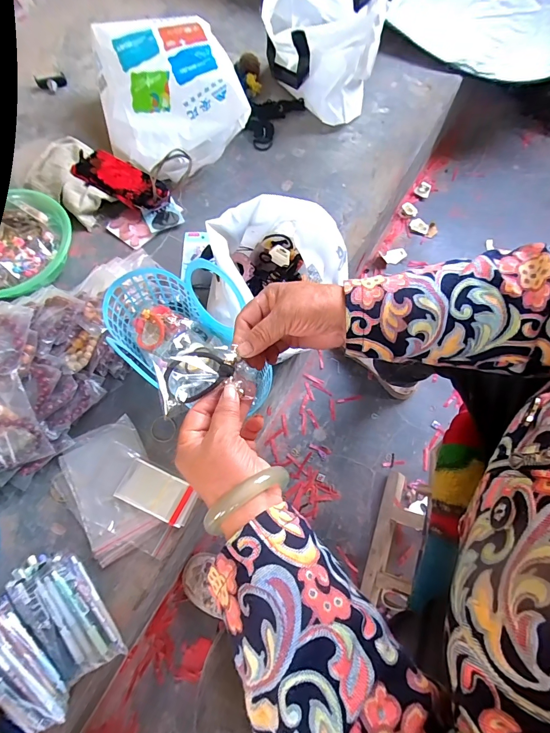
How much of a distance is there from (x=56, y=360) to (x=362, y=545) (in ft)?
2.180

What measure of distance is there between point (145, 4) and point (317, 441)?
4.574ft

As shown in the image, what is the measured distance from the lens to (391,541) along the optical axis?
0.698 m

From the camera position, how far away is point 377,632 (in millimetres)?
235

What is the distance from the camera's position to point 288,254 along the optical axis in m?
0.693

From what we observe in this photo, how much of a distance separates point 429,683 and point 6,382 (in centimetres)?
62.1

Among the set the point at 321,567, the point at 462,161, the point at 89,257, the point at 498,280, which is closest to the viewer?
the point at 321,567

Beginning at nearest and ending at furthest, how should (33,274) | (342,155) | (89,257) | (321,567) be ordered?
(321,567)
(33,274)
(89,257)
(342,155)

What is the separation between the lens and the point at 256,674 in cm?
22.5

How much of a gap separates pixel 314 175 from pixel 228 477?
0.781 metres

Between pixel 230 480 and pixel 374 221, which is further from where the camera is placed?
pixel 374 221

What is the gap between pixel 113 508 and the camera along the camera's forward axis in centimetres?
56.3

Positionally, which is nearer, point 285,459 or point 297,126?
point 285,459

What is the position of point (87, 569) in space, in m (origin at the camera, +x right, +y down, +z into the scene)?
(-0.276, 0.299, 0.523)

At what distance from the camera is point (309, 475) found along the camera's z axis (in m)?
0.766

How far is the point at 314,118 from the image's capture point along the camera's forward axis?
0.898 m

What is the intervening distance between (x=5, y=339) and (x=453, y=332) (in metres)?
0.600

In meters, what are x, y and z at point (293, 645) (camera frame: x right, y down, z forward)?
(0.012, 0.173, 0.217)

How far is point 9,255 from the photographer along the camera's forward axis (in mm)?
656

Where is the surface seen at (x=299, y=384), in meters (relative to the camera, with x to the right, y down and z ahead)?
(0.058, 0.043, 0.828)

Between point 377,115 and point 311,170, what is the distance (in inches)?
9.97

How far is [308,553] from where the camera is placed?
251 millimetres

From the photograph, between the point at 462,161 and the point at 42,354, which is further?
the point at 462,161
